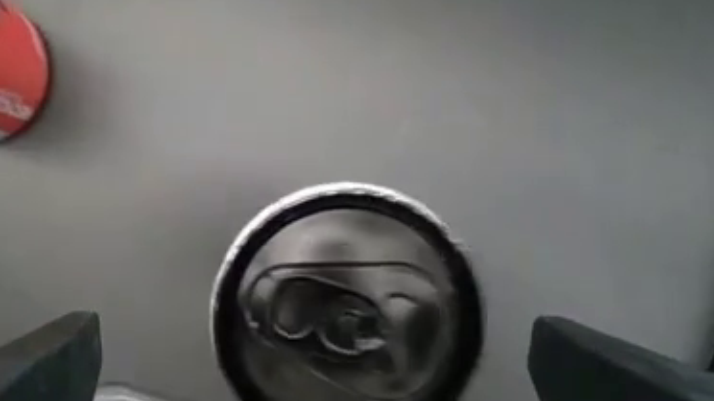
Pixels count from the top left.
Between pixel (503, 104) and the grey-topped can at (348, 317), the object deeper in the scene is pixel (503, 104).
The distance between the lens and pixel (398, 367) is 124 mm.
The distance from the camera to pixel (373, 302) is 124 mm.
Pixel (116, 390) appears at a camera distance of 269 mm.
